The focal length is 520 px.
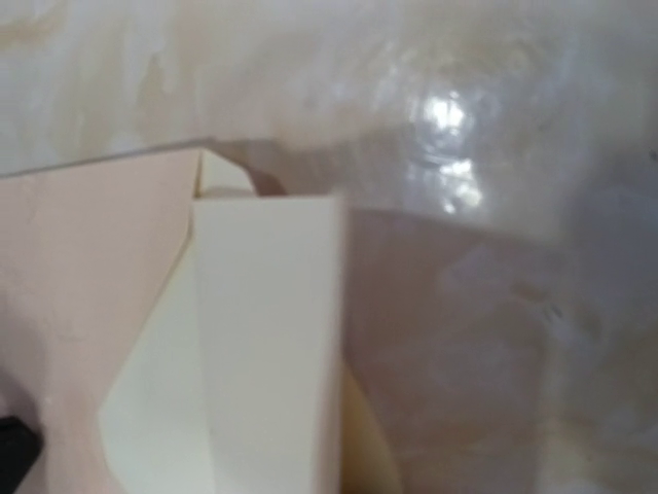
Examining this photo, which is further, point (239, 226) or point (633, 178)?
point (239, 226)

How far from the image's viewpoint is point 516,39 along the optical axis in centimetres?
8.9

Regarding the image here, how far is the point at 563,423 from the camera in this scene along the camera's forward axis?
93mm

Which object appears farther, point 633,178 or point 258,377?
point 258,377

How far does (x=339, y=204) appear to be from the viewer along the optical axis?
104 mm

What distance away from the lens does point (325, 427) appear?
10.4cm

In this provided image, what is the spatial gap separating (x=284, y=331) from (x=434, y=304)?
0.101 ft

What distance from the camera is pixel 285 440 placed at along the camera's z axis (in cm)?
10.9

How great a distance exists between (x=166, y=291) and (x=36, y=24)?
92 mm

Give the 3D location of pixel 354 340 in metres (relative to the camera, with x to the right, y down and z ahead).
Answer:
(0.006, 0.019, 0.108)

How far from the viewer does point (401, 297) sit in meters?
0.103

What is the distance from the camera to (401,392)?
0.106m

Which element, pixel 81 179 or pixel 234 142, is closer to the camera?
pixel 234 142

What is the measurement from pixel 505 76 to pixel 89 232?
11.1cm

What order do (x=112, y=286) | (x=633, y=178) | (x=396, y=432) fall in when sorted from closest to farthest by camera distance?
1. (x=633, y=178)
2. (x=396, y=432)
3. (x=112, y=286)

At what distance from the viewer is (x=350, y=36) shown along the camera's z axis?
0.334 feet

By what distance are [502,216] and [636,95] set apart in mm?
33

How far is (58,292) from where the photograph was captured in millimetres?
145

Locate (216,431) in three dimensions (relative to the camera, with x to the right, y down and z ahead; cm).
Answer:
(-2.6, 4.4, 12.0)

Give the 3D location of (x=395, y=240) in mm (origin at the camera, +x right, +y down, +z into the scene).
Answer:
(14, -1, 103)

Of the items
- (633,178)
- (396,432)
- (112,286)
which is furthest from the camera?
(112,286)

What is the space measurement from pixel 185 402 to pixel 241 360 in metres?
0.028

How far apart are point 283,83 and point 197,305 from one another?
0.174 ft
